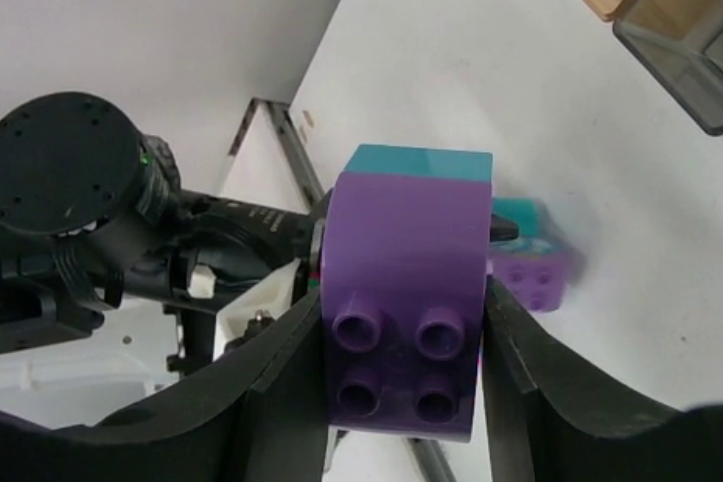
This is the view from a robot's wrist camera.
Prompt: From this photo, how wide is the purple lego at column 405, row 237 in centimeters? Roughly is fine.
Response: approx. 3 cm

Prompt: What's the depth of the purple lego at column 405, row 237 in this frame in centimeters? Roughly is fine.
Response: approx. 12 cm

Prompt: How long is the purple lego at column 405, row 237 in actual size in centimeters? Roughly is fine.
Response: approx. 5 cm

